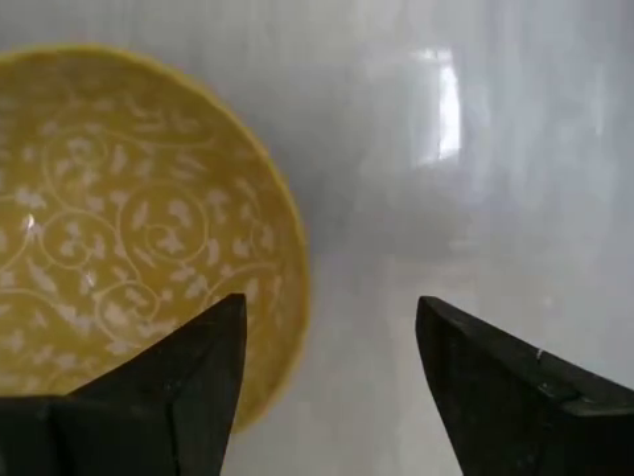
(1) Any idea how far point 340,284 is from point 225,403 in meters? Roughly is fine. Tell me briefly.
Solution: The distance is about 0.09 meters.
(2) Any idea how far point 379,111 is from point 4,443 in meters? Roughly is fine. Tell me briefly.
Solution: The distance is about 0.14 meters.
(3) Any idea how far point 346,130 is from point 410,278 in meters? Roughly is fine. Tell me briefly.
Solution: The distance is about 0.06 meters.
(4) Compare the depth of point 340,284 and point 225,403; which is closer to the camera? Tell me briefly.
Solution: Point 225,403 is closer.
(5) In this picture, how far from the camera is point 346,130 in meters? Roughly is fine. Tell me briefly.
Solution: It's roughly 0.16 meters from the lens.
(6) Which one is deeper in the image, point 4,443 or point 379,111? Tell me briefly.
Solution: Looks like point 379,111.
